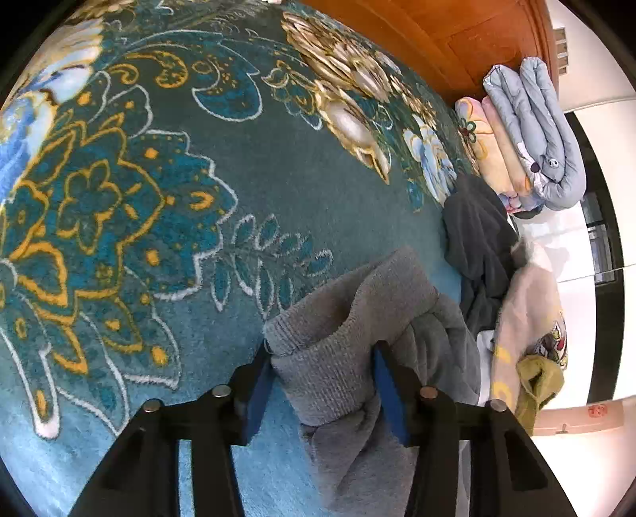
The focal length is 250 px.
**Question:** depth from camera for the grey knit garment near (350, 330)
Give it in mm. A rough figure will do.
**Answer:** 107 mm

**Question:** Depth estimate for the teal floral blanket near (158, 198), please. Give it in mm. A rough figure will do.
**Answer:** 91 mm

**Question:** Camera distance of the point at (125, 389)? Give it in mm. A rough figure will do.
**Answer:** 68 mm

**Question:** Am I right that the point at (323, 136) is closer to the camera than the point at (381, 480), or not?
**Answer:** no

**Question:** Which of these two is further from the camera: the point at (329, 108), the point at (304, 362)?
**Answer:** the point at (329, 108)

